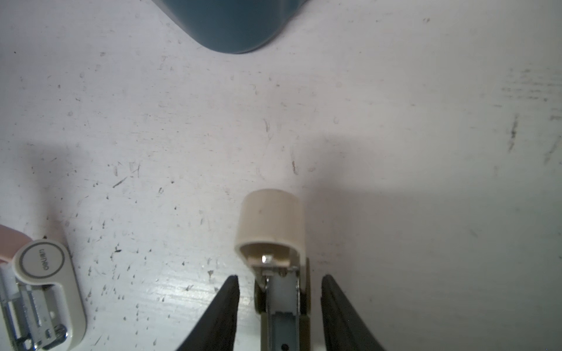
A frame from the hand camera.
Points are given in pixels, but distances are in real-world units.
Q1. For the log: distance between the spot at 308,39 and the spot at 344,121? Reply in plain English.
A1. roughly 5.9 centimeters

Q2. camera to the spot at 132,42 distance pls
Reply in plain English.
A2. Approximately 14.8 centimeters.

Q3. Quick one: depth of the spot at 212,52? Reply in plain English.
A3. Looks like 14.0 centimeters.

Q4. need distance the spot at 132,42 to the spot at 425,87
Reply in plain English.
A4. My estimate is 20.7 centimeters.

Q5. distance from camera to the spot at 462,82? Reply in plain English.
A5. That's 12.0 centimeters.

